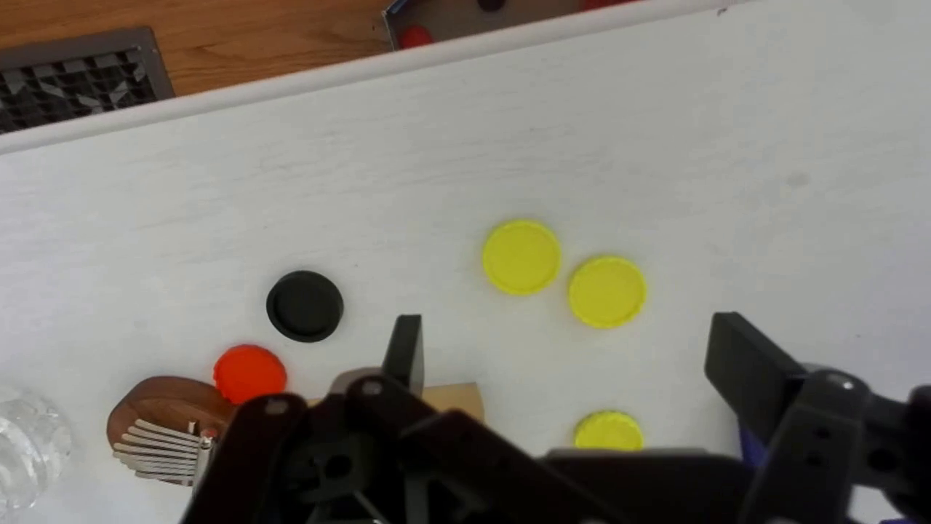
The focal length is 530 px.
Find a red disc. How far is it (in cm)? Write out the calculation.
Location: (250, 372)
Edge pixels: (214, 382), (281, 362)
Apparent span = √((281 − 214)² + (382 − 362)²) = 70 px
Real span ≈ 3.3 cm
Distance = focal length × real span / apparent span = 530 × 3.3 / 70 = 25.0 cm
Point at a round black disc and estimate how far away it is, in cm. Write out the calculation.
Location: (305, 305)
Edge pixels: (271, 289), (338, 323)
Apparent span = √((338 − 271)² + (323 − 289)²) = 75 px
Real span ≈ 3.1 cm
Distance = focal length × real span / apparent span = 530 × 3.1 / 75 = 21.9 cm
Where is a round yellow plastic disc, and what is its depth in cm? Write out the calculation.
Location: (522, 257)
Edge pixels: (481, 257), (561, 257)
Apparent span = 561 − 481 = 80 px
Real span ≈ 3.2 cm
Distance = focal length × real span / apparent span = 530 × 3.2 / 80 = 21.2 cm
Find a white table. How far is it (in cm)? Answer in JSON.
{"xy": [408, 183], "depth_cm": 20.7}
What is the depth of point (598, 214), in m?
0.208
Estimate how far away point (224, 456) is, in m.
0.093
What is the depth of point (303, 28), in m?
0.802
